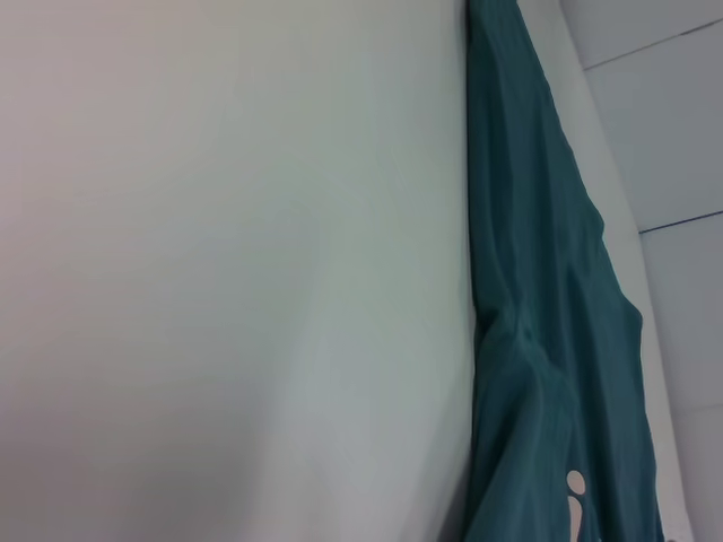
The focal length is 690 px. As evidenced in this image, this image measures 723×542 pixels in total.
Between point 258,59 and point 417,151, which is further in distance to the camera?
point 417,151

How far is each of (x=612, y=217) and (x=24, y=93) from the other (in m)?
0.984

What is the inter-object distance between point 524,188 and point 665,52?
2.418ft

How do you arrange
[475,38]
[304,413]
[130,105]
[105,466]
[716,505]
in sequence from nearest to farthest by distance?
[105,466] < [130,105] < [304,413] < [475,38] < [716,505]

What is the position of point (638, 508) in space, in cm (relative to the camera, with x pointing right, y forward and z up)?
(24.3, 59.4, -19.9)

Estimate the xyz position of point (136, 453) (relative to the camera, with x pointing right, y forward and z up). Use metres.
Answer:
(-0.042, 0.132, -0.034)

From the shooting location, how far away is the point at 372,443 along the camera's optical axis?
0.213m

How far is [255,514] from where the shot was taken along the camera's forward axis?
0.520 feet

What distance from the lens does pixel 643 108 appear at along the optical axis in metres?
1.154

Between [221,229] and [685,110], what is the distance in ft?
3.808

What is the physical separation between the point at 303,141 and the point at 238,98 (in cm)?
3.3

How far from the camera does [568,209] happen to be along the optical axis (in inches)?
26.04

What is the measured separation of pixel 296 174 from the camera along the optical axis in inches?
8.28

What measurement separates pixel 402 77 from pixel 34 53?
21.4cm

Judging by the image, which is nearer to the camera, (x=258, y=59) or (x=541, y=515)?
(x=258, y=59)

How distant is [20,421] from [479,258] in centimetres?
26.4

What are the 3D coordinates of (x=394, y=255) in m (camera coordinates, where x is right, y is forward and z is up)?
(0.016, 0.265, 0.008)

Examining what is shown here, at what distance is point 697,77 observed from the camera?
1099 mm

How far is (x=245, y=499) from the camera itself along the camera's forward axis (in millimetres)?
157

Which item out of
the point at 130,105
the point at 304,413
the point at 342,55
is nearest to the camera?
the point at 130,105

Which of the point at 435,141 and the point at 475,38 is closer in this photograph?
the point at 435,141

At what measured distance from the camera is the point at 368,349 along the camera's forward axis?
22.7 cm

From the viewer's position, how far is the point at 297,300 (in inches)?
7.66
